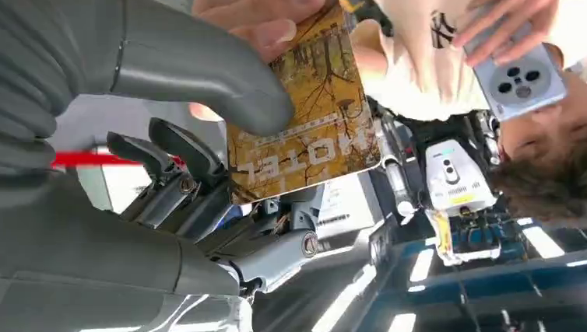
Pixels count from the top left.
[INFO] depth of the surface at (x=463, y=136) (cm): 173.5
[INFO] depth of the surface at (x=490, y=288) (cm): 358.8
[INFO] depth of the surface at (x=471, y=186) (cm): 168.0
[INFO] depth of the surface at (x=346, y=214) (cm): 724.2
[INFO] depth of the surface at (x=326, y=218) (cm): 715.8
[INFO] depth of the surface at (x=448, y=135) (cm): 177.2
